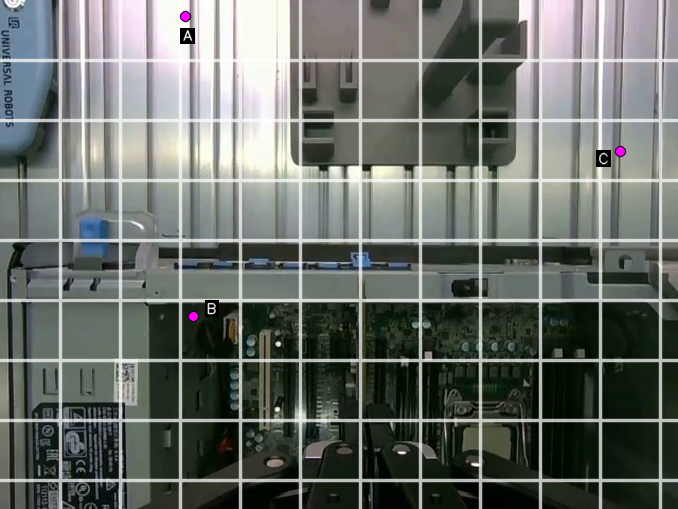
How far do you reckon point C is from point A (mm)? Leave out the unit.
427
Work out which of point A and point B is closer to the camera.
point B
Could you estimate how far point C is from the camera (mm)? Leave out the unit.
395
